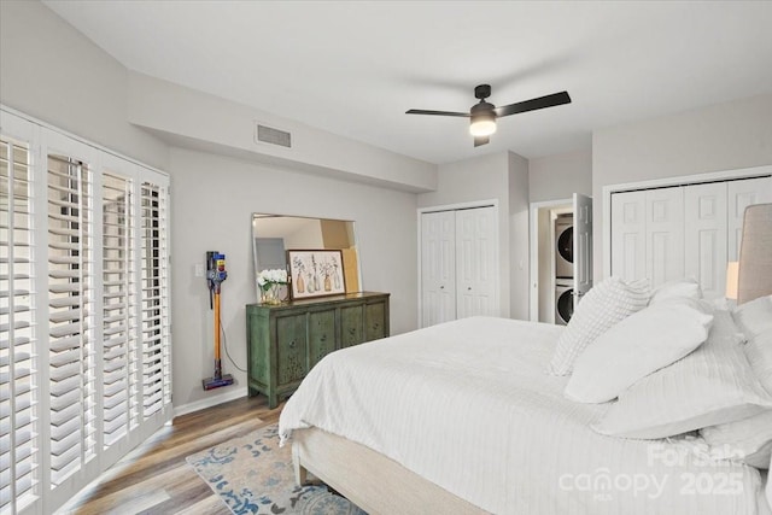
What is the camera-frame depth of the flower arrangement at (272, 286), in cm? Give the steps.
Opposite edges: (272, 268), (272, 304)
True size parallel to the image plane ≈ 33.9 cm
Size in the image = 304 - 268 = 36 px
Focal length ≈ 370 px
Distance from the camera = focal length * true size / size in the image = 370 * 33.9 / 36 = 348.4 cm
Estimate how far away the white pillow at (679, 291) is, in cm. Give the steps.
Opposite edges: (651, 295), (702, 293)
True size parallel to the image plane ≈ 23.2 cm
Size in the image = sqrt((702 - 651)^2 + (295 - 293)^2) = 51 px
Distance from the camera = focal length * true size / size in the image = 370 * 23.2 / 51 = 168.3 cm
